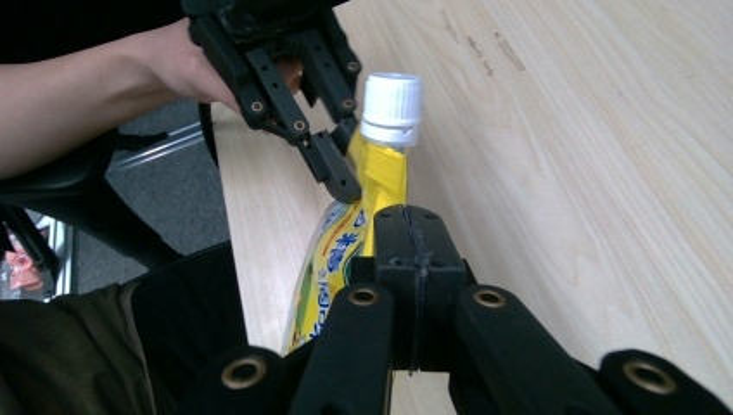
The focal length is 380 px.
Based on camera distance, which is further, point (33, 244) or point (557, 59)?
point (33, 244)

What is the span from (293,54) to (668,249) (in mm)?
273

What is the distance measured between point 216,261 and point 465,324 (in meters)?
0.425

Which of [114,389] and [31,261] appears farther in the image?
[31,261]

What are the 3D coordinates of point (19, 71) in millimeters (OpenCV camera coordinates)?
(-264, -103, 286)

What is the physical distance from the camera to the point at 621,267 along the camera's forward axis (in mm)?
253

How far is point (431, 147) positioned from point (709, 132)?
20.2 centimetres

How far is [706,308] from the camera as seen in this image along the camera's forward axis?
0.234m

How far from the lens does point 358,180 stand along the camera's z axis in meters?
0.189

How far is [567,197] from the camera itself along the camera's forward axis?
0.912 ft

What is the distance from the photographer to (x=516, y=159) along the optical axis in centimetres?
29.8

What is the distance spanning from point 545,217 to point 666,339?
0.338 ft

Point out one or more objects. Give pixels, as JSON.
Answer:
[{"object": "cap", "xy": [391, 108]}]

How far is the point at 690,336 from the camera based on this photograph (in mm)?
230

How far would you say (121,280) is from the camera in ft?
3.583

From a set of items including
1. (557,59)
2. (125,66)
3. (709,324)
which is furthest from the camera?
(557,59)

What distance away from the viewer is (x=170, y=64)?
242 millimetres

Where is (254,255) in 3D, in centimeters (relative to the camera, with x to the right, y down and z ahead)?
(-9.2, 3.9, 31.0)
